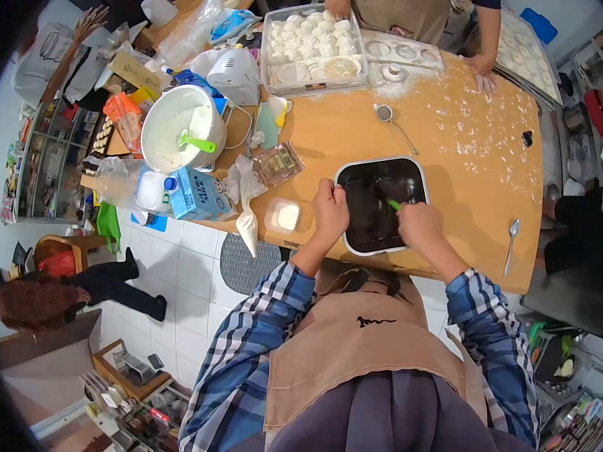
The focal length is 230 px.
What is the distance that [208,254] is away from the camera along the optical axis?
1381mm

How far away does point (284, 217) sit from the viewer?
55.6 cm

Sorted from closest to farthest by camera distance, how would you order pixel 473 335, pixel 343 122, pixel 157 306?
pixel 473 335, pixel 343 122, pixel 157 306

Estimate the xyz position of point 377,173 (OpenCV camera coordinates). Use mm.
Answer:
(187, -132, 546)

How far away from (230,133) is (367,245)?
18.52 inches

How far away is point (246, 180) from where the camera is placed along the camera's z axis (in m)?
0.55

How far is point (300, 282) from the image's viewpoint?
368mm

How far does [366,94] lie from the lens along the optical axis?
530 mm

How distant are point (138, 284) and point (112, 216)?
0.62m

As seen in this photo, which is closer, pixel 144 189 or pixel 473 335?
pixel 473 335

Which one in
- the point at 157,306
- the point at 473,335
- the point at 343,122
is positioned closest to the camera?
the point at 473,335

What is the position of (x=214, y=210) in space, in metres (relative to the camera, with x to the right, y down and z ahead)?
(-0.190, -0.033, 0.478)

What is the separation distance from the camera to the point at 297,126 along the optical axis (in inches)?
22.27

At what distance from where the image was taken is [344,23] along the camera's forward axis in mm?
487

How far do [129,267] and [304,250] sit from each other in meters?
1.81

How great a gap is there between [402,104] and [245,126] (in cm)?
42.6

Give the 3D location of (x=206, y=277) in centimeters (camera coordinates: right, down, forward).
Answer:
(-62.2, 32.8, 139.0)

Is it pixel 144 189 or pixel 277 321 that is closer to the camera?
pixel 277 321

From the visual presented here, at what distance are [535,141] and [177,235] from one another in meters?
1.92

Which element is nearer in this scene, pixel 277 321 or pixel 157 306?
pixel 277 321

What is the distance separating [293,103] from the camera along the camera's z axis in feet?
1.84

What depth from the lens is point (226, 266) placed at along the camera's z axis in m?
0.88

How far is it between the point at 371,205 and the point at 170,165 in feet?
1.71
